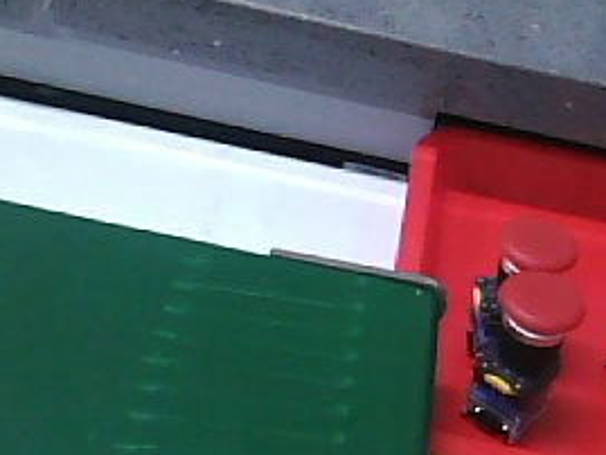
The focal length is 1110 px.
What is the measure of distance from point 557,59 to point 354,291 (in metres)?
0.216

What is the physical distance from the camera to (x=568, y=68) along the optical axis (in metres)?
0.602

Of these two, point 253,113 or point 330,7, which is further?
point 253,113

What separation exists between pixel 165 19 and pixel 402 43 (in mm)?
129

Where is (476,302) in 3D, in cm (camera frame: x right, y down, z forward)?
(8.4, 3.7, 53.3)

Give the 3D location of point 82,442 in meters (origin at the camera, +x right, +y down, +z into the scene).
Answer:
(-0.077, 0.076, 0.390)

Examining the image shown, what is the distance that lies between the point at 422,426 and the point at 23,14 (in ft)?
1.143

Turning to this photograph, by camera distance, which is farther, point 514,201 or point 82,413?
point 514,201

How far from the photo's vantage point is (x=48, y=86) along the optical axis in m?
0.671

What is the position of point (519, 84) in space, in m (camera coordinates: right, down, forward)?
(0.118, -0.078, 0.604)

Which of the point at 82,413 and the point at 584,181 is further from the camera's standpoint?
the point at 584,181

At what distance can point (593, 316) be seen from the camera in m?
0.585

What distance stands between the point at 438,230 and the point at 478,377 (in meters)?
0.132

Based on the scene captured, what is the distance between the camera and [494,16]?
0.637 metres

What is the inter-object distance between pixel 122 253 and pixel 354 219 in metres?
0.195

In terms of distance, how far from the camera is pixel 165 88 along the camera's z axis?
65.8cm

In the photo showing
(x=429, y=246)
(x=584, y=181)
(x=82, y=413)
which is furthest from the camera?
(x=584, y=181)

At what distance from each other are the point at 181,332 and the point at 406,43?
238 mm

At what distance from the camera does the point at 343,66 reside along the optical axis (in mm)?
618

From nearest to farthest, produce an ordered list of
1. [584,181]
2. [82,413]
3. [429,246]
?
[82,413] → [429,246] → [584,181]

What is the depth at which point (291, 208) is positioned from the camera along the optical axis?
2.080 ft

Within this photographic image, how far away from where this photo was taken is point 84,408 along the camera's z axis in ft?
1.321

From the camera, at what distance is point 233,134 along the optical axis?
670 mm
